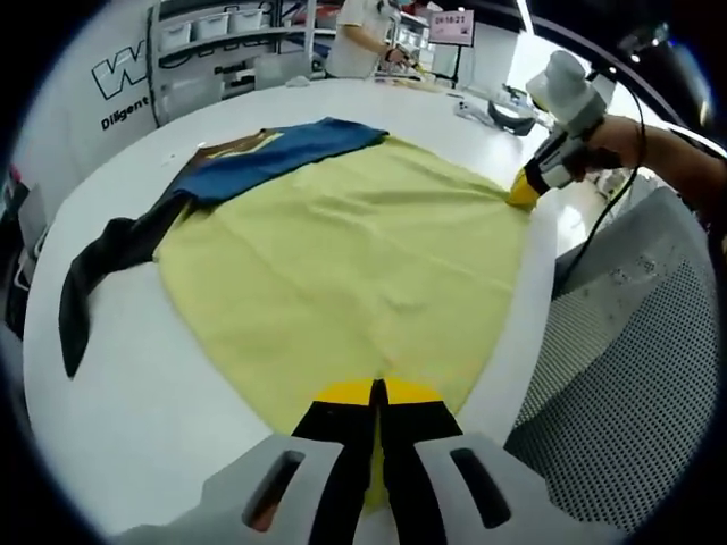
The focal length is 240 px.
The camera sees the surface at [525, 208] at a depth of 25 cm.
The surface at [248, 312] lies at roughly 13 cm from the camera.
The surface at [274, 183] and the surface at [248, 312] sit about 15 cm from each other.
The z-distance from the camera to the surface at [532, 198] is 22 cm.
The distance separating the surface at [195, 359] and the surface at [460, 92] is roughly 185 cm.
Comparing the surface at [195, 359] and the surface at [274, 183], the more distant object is the surface at [274, 183].
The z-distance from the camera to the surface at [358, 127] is 34 cm.
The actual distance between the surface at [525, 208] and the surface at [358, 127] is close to 28 cm.
